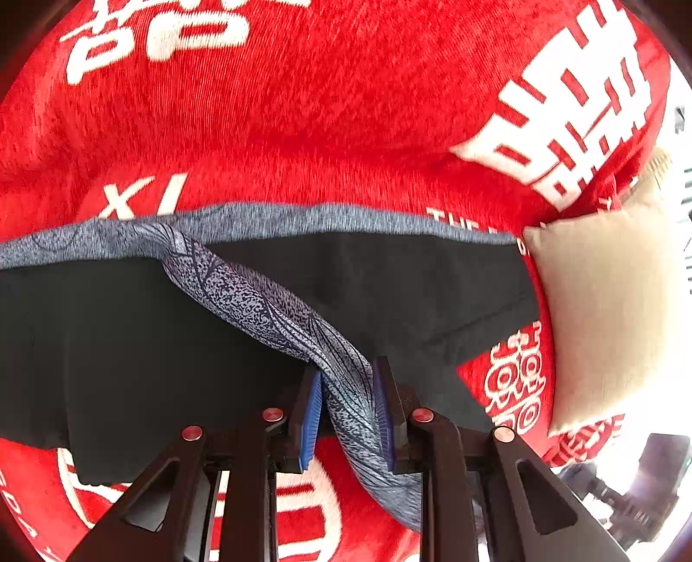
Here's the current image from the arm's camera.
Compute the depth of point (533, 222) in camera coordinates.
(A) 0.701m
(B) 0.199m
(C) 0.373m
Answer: (C) 0.373m
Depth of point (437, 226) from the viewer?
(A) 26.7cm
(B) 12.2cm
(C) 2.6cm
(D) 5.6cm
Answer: (A) 26.7cm
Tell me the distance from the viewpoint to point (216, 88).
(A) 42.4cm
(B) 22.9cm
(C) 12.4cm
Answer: (C) 12.4cm
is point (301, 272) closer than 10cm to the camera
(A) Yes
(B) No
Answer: (B) No
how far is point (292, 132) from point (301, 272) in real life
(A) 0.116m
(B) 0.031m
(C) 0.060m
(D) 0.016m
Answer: (A) 0.116m
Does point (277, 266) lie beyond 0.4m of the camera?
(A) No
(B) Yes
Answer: (A) No
